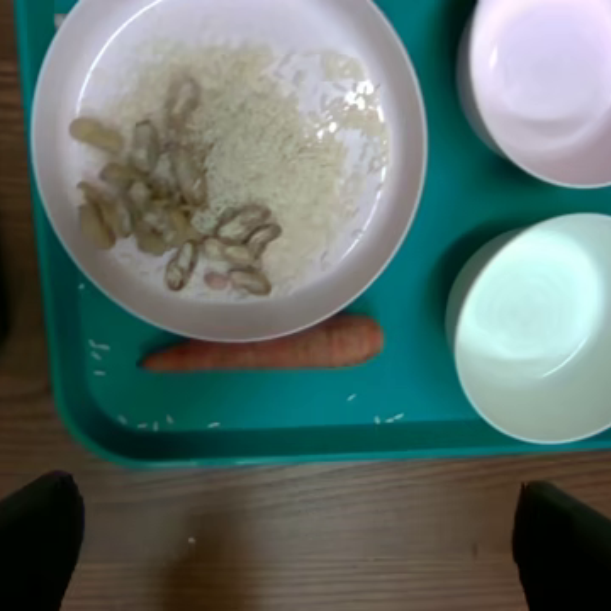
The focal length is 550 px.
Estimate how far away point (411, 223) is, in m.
0.298
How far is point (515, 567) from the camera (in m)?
0.368
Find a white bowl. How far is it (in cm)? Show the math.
Location: (564, 313)
Edge pixels: (535, 226), (600, 430)
Span in pixels = sqrt((600 - 535)^2 + (430 - 226)^2) = 214 px
Real span: about 11.4 cm
Distance = focal length * real span / span in pixels = 550 * 11.4 / 214 = 29.3 cm
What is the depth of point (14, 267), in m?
0.285
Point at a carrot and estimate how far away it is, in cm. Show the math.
Location: (341, 341)
Edge pixels: (166, 371), (382, 334)
Span in pixels = sqrt((382 - 166)^2 + (371 - 334)^2) = 219 px
Real span: about 11.6 cm
Distance = focal length * real span / span in pixels = 550 * 11.6 / 219 = 29.1 cm
